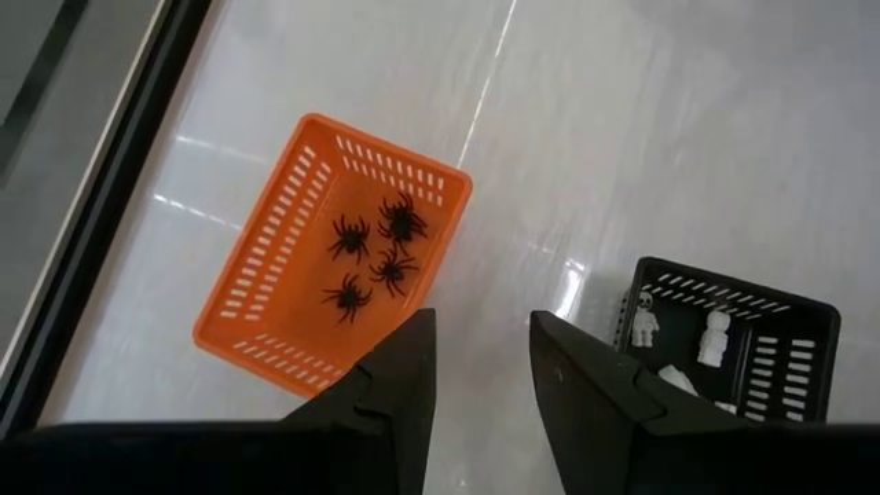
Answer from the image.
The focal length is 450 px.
lateral offset of the spider at <349, 297> from the gripper fingers?
=> 7.5 centimetres to the left.
What's the forward offset of the spider at <349, 297> from the fingertips along the tool axis?
=> Roughly 17.7 centimetres.
Identify whether the orange tray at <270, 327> is left or right of the gripper in the image.
=> Left.
What distance is the orange tray from the camera at?
=> Roughly 30.0 centimetres.
